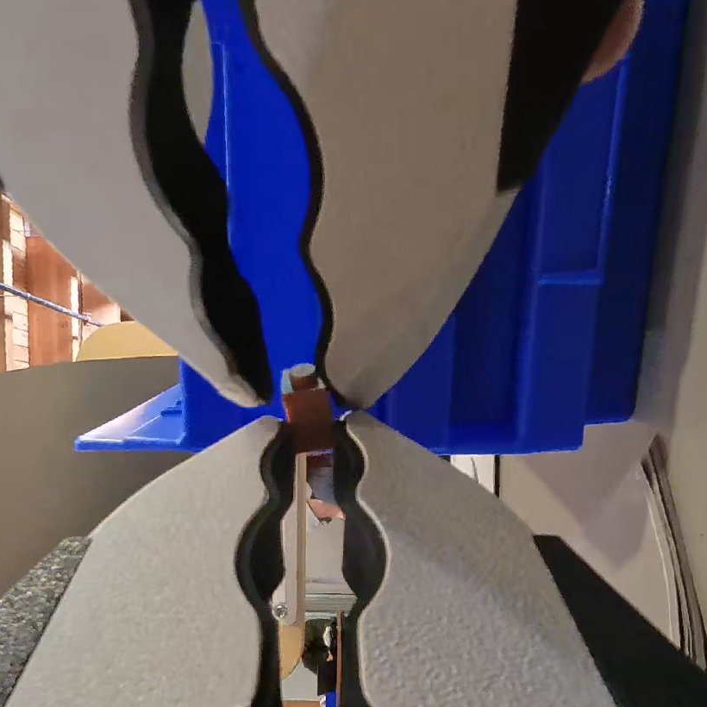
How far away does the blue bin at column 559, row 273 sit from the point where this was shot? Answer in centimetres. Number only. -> 25.9
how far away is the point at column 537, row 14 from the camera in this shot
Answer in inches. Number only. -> 3.0
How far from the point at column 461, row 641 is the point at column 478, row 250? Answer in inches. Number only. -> 2.0
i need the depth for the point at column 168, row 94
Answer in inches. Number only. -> 3.7
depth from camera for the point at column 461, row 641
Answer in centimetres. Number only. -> 7.5
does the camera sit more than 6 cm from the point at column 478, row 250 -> yes
